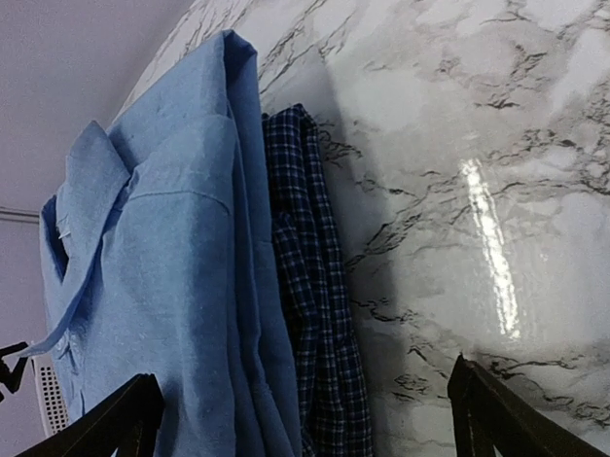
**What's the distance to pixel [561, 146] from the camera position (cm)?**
Somewhere near 9 cm.

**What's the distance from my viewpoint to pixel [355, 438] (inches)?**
Pixel [355, 438] sits about 5 in away.

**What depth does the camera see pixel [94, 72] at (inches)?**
Roughly 15 in from the viewpoint.

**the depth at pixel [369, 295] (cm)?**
Roughly 14 cm from the viewpoint.

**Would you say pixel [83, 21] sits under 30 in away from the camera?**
yes

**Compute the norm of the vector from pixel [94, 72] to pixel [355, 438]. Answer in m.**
Best guess: 0.54 m.

